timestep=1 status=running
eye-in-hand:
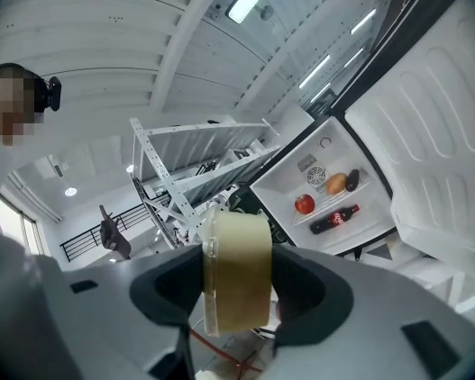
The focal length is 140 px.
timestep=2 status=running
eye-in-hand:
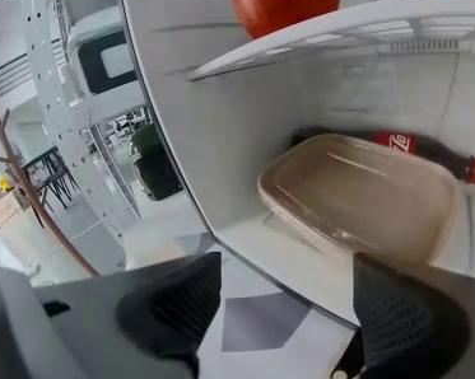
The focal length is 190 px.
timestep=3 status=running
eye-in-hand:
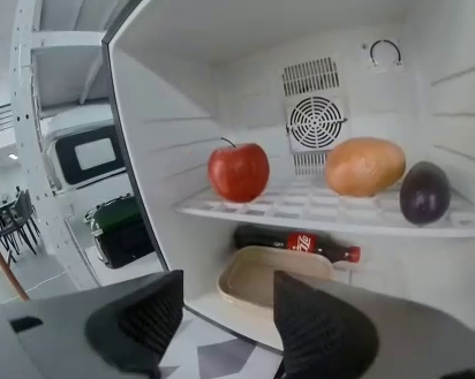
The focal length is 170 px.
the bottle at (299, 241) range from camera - 29cm
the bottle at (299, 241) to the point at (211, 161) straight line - 21cm
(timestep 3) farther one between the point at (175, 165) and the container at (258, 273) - the container at (258, 273)
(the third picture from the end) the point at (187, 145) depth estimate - 111cm
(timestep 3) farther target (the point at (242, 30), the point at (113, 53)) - the point at (242, 30)
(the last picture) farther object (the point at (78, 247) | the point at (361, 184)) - the point at (78, 247)
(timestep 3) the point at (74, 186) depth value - 40cm
